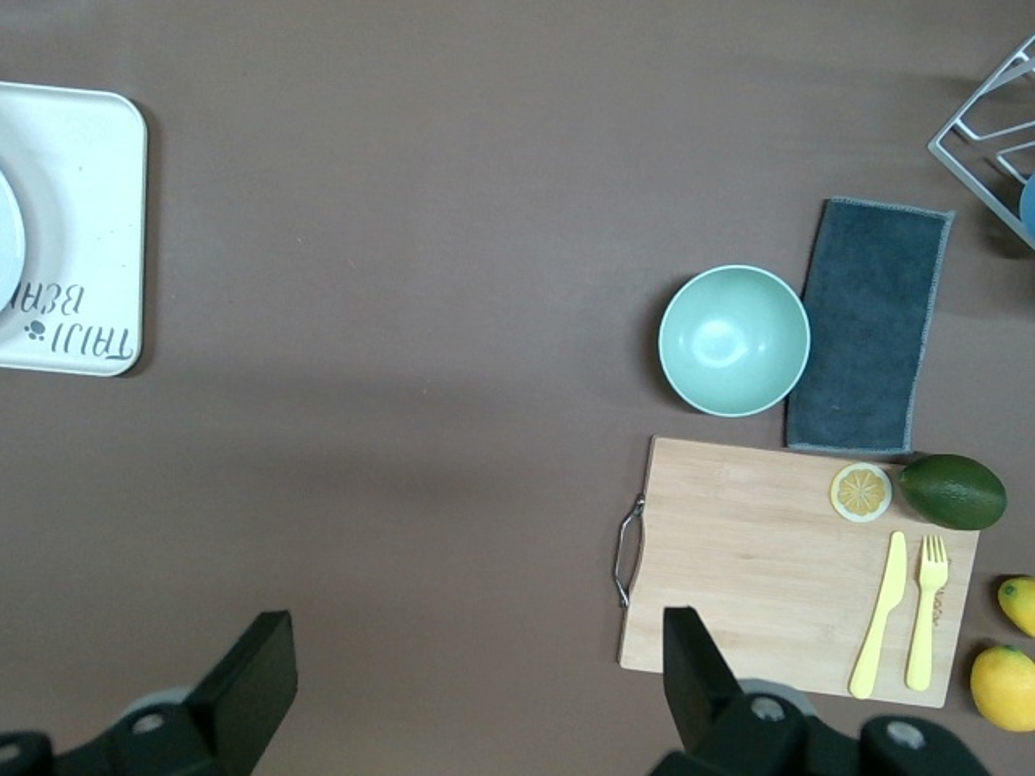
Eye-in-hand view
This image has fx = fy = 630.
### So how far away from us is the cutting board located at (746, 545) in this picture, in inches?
24.0 inches.

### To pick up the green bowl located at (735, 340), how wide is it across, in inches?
5.1 inches.

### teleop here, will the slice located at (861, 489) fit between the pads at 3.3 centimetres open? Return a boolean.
False

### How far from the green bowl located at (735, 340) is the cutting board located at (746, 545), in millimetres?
201 millimetres.

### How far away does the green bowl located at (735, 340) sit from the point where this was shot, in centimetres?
58.9 centimetres.

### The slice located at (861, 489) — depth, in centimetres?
60.1 centimetres.

